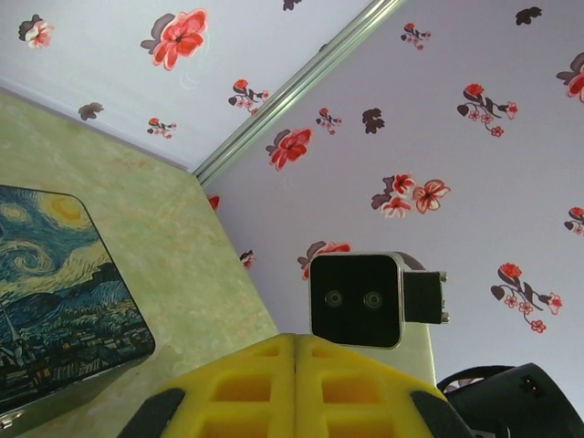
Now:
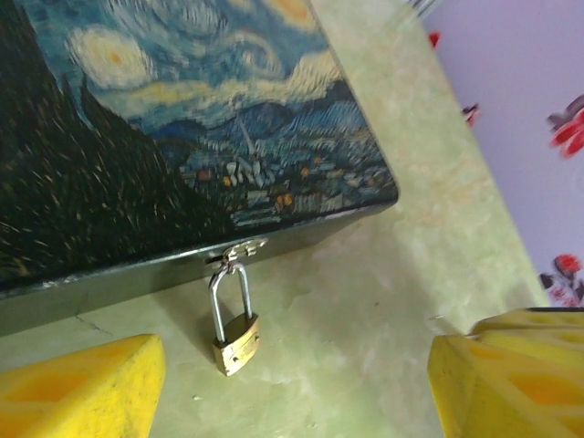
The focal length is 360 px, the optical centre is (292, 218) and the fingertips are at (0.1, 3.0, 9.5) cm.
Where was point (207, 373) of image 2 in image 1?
out of view
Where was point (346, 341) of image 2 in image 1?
out of view
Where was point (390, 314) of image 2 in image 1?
out of view
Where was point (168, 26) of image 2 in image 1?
out of view
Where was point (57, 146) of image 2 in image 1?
out of view
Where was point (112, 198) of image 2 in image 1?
out of view
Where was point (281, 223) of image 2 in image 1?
[38, 393]
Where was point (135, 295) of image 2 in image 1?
out of view
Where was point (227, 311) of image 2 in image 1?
out of view
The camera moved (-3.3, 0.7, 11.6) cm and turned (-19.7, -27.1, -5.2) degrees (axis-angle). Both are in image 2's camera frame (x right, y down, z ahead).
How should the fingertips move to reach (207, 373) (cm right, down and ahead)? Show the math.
Match in image 1: out of view, so can't triangulate
Depth ≈ 20.5 cm
Right of the camera = (x − centre x) × depth ÷ focal length = (207 − 292) × 20.5 ÷ 360 = -4.8 cm
Down from the camera = (y − centre y) × depth ÷ focal length = (373 − 218) × 20.5 ÷ 360 = 8.8 cm
From the fingertips = (right, down, depth) − fingertips = (-4.8, 8.8, 20.5) − (0.1, 3.0, 9.5) = (-4.9, 5.8, 11.0) cm
If I closed now, would that point be between the fingertips? no
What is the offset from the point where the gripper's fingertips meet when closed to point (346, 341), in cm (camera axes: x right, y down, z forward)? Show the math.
Match in image 1: out of view, so can't triangulate
Depth ≈ 27.0 cm
Right of the camera = (x − centre x) × depth ÷ focal length = (346 − 292) × 27.0 ÷ 360 = 4.0 cm
Down from the camera = (y − centre y) × depth ÷ focal length = (341 − 218) × 27.0 ÷ 360 = 9.2 cm
From the fingertips = (right, down, depth) − fingertips = (4.0, 9.2, 27.0) − (0.1, 3.0, 9.5) = (3.9, 6.2, 17.5) cm
If I closed now, would that point be between the fingertips? no
